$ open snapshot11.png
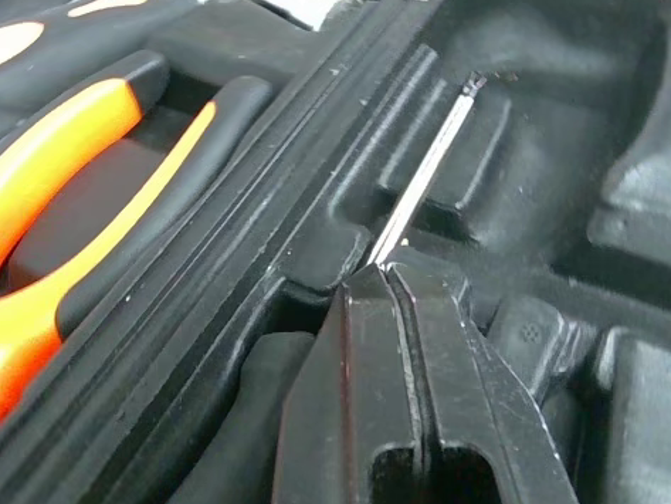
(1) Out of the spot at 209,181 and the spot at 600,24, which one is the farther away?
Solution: It would be the spot at 600,24.
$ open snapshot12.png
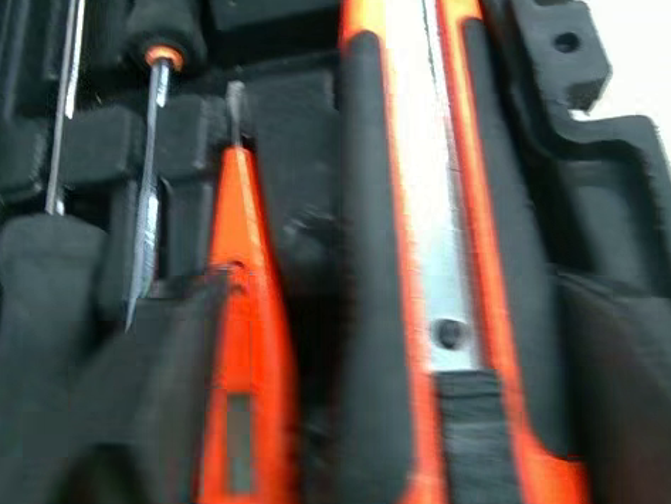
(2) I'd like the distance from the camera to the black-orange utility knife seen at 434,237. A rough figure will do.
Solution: I'd say 10 centimeters.
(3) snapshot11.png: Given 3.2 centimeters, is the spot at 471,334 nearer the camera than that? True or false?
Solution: false
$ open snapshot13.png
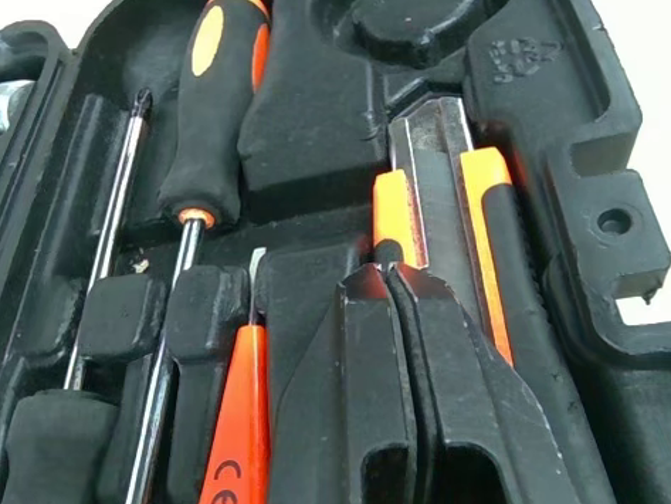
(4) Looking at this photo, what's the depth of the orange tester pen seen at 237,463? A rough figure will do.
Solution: Somewhere near 10 centimeters.
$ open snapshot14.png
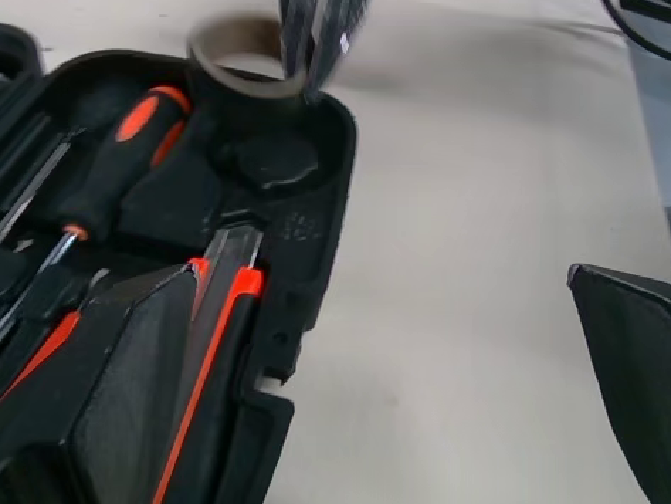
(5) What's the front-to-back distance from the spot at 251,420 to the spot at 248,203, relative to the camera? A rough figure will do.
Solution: Approximately 5 centimeters.
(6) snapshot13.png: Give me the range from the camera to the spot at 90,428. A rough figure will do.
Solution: About 11 centimeters.
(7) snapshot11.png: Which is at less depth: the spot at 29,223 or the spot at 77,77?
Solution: Closer: the spot at 29,223
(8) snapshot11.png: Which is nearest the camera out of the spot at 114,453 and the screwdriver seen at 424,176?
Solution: That would be the spot at 114,453.
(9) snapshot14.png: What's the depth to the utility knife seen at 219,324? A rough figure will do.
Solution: Somewhere near 18 centimeters.
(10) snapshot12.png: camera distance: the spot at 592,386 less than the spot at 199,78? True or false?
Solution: true
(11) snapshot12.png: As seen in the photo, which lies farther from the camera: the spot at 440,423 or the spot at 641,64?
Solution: It's the spot at 641,64.
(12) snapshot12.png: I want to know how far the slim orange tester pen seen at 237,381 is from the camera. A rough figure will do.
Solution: Its depth is about 10 centimeters.
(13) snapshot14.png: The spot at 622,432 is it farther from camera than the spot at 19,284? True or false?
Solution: false
